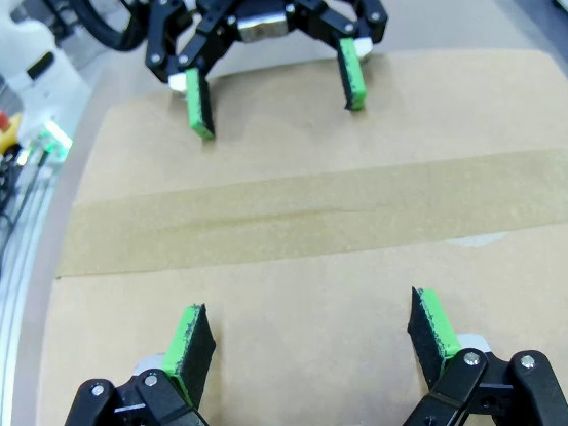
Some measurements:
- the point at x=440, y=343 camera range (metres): 0.105
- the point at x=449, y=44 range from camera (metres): 0.391
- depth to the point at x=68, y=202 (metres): 0.373
